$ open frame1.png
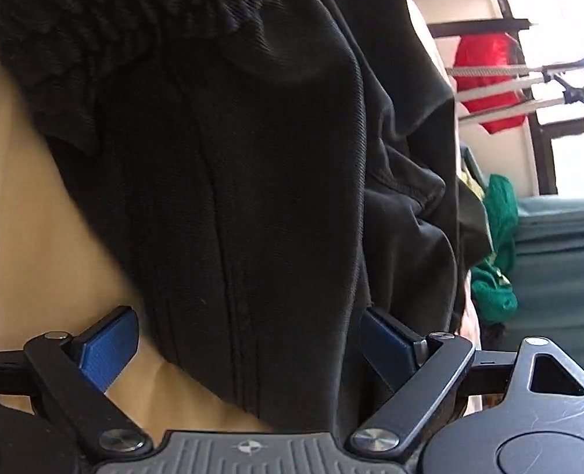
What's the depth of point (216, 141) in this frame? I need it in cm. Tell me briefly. I'd say 14.4 centimetres.
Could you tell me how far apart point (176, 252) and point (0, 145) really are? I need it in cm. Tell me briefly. About 7.2 centimetres apart.
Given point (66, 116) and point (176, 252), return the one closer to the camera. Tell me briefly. Point (66, 116), I think.
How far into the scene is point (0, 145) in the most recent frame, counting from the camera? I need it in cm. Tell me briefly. Roughly 11.2 centimetres from the viewpoint.
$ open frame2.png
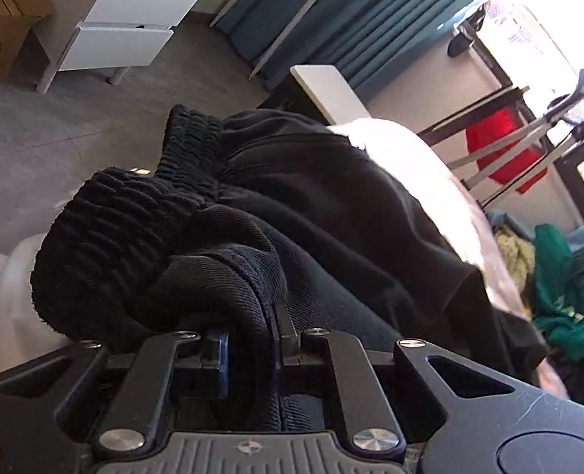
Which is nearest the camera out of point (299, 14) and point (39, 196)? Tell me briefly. point (39, 196)
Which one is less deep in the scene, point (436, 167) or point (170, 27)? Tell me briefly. point (436, 167)
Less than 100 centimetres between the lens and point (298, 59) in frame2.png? No.
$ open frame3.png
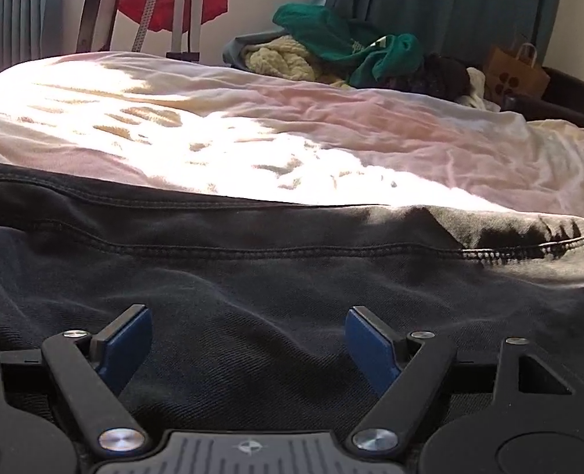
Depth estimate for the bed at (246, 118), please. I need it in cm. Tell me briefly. Roughly 55.4 centimetres.
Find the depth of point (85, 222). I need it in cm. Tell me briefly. Somewhere near 26.1 centimetres.
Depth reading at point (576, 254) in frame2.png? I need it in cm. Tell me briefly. Point (576, 254) in frame2.png sits about 166.6 centimetres away.
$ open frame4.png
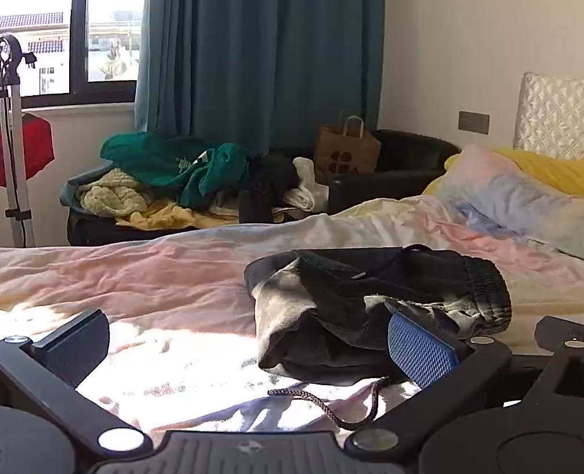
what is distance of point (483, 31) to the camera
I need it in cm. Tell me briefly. 163.6 centimetres, roughly.
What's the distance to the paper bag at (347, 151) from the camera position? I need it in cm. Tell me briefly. 199.5 centimetres from the camera.
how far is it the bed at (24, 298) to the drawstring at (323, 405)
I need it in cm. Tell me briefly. Approximately 46.6 centimetres.
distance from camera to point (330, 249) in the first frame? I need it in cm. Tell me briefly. Approximately 16.2 centimetres.
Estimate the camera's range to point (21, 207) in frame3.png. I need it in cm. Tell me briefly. Maybe 24.3 centimetres.
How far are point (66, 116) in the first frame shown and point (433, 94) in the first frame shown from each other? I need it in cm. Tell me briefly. Approximately 29.6 centimetres.
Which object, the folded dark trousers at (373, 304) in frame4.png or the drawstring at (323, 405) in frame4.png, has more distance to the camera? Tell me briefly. It's the folded dark trousers.
